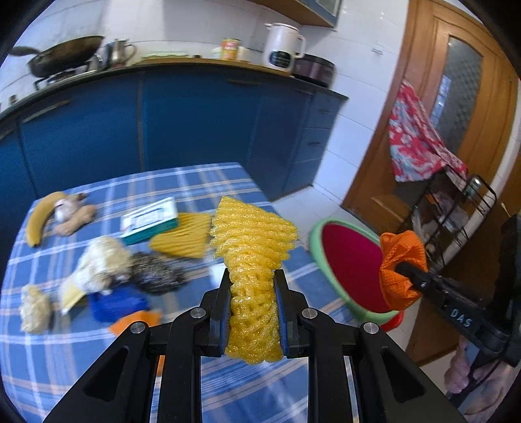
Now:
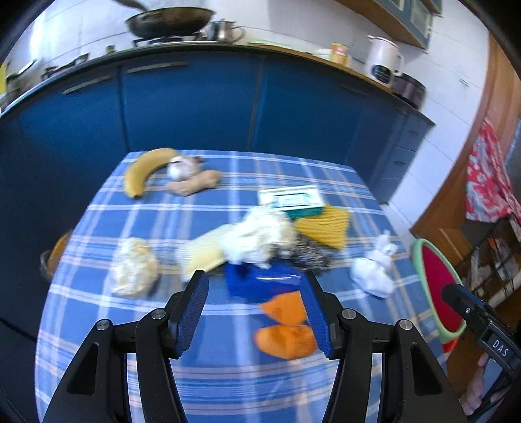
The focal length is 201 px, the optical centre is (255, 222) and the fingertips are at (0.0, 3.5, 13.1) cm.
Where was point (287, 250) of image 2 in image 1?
[121, 274]
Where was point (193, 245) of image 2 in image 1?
[66, 282]
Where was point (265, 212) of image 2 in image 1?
[95, 244]
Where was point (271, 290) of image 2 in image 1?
[114, 314]
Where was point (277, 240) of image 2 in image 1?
[104, 268]
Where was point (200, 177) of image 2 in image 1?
[78, 215]
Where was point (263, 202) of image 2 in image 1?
[124, 227]
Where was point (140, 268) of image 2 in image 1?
[32, 308]
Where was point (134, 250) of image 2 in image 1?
[29, 294]
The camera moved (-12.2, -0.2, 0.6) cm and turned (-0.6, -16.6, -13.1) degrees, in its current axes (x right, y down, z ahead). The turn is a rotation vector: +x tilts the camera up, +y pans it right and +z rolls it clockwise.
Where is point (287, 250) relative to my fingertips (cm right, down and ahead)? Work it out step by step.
Same point in image 1: (121, 274)
Lens distortion: too large to triangulate
Estimated depth ~ 19.3 cm
Right of the camera = (x - centre x) * depth / focal length = (287 - 255) * 19.3 / 201 = 3.1 cm
Down from the camera = (y - centre y) * depth / focal length = (250 - 222) * 19.3 / 201 = 2.7 cm
From the fingertips = (right, down, depth) - fingertips = (3.1, 2.7, 19.3) - (0.0, 3.5, 13.1) = (3.1, -0.8, 6.2) cm
Would closing now pinch that exact spot? no
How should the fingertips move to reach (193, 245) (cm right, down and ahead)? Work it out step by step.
Same point in image 1: (66, 282)
Lens distortion: too large to triangulate
Estimated depth ~ 21.2 cm
Right of the camera ~ -6.9 cm
Down from the camera ~ 2.5 cm
From the fingertips = (right, down, depth) - fingertips = (-6.9, 2.5, 21.2) - (0.0, 3.5, 13.1) = (-6.9, -1.0, 8.1) cm
Would closing now pinch that exact spot? no
